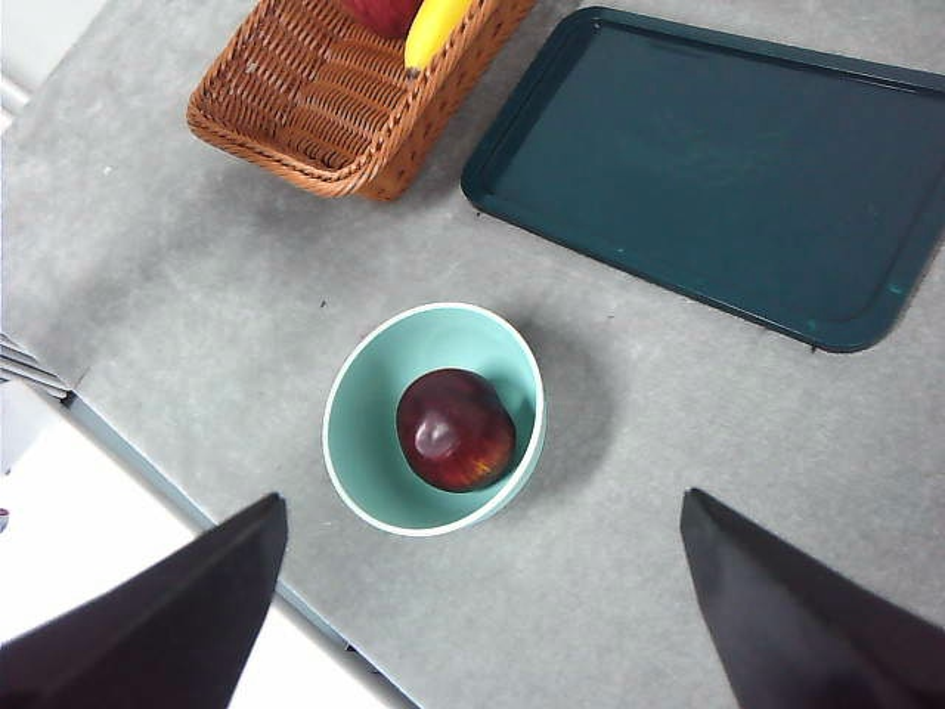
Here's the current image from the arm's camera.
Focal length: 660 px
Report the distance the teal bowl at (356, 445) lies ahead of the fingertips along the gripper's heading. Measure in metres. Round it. 0.21
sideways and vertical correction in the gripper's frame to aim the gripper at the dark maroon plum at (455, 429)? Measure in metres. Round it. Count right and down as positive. [-0.01, 0.08]
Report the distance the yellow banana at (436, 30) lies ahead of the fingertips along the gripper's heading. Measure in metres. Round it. 0.38
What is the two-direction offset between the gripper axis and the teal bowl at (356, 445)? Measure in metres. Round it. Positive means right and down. [-0.07, 0.10]
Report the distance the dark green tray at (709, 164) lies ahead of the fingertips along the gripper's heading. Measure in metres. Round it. 0.29
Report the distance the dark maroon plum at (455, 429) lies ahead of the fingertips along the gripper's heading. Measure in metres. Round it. 0.18
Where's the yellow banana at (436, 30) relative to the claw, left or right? left
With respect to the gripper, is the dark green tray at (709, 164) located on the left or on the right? right
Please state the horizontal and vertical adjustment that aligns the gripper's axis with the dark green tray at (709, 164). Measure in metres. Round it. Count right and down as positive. [0.13, -0.03]
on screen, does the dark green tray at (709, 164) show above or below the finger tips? above
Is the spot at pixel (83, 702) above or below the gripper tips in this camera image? below
